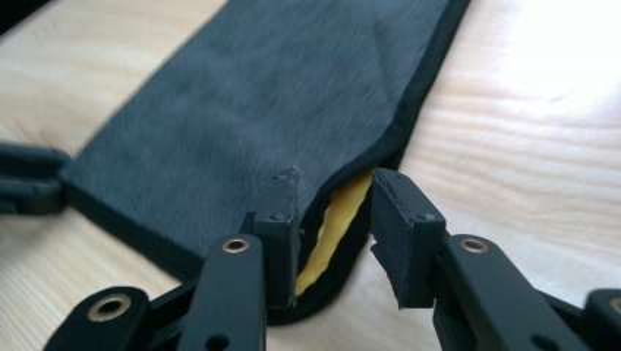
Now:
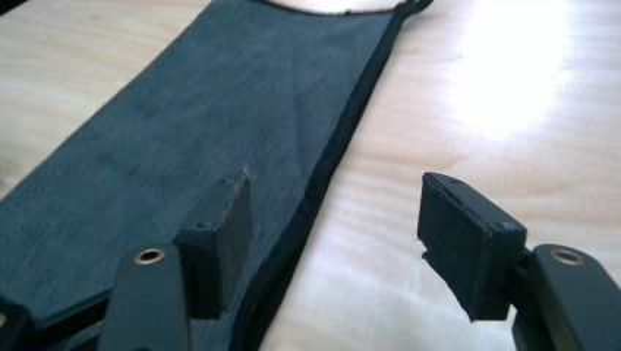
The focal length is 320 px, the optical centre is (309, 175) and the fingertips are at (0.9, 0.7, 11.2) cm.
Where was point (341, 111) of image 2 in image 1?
[429, 38]
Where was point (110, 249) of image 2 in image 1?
[199, 166]
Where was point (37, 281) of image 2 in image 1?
[137, 194]
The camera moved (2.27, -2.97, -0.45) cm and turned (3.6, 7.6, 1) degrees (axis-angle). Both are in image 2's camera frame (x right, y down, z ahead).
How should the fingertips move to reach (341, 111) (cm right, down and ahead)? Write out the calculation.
Same point in image 1: (429, 38)
Lens distortion: small
Corrected for the turn = (429, 38) rotated by (-3.6, -7.6, -1) degrees = (378, 64)
Disparity in y = 64 − 111 = -47 px
Pixels from centre = 64 − 175 = -111 px
Depth = (focal length × move down − pixels from centre × move ahead) / disparity = (320 × (-2.97) − (-111) × (-0.45)) / (-47) = (-950.4 − 49.95) / (-47) = -1000.35 / (-47) = 21.3 cm
Right of the camera = (x − centre x) × depth / focal length = (341 − 309) × 21.3 / 320 = 2.1 cm
Down from the camera = (y − centre y) × depth / focal length = (111 − 175) × 21.3 / 320 = -4.3 cm
From the fingertips = (right, down, depth) − fingertips = (2.1, -4.3, 21.3) − (0.9, 0.7, 11.2) = (1.2, -5.0, 10.1) cm
If I closed now, would that point be between the fingertips? no
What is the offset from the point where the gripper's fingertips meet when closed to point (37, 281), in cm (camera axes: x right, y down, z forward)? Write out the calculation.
Same point in image 1: (137, 194)
Lens distortion: small
Corrected for the turn = (137, 194) rotated by (-3.6, -7.6, -1) degrees = (77, 221)
Disparity in y = 221 − 281 = -60 px
Pixels from centre = 221 − 175 = 46 px
Depth = (focal length × move down − pixels from centre × move ahead) / disparity = (320 × (-2.97) − 46 × (-0.45)) / (-60) = (-950.4 − (-20.7)) / (-60) = -929.7 / (-60) = 15.5 cm
Right of the camera ≈ -13.4 cm
Down from the camera ≈ 5.2 cm
From the fingertips = (right, down, depth) − fingertips = (-13.4, 5.2, 15.5) − (0.9, 0.7, 11.2) = (-14.3, 4.5, 4.3) cm
If I closed now, would that point be between the fingertips? no
